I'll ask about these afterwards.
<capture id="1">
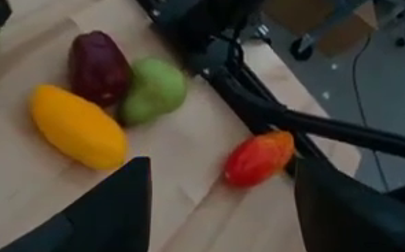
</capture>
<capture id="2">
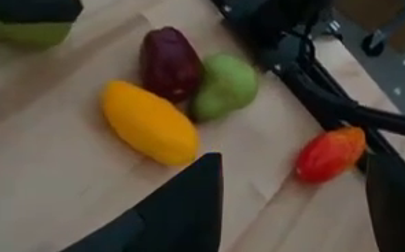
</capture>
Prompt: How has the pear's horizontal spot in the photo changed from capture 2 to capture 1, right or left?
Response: left

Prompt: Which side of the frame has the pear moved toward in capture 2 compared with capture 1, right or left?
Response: right

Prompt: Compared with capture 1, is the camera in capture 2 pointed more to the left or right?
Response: left

